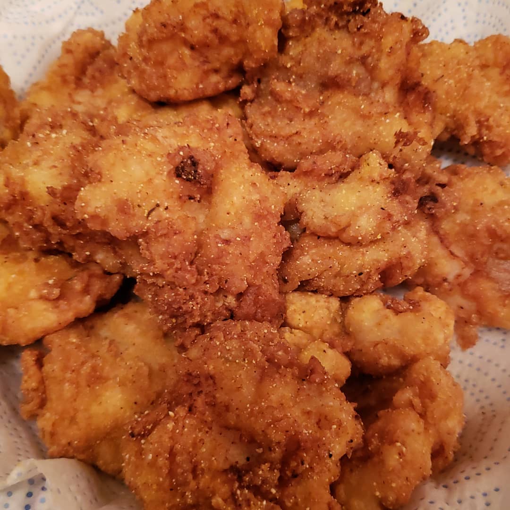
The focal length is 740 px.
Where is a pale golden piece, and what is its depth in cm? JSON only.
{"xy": [190, 217], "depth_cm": 28.1}
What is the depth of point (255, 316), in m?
0.289
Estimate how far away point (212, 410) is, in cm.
26.1
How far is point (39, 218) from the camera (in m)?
0.285
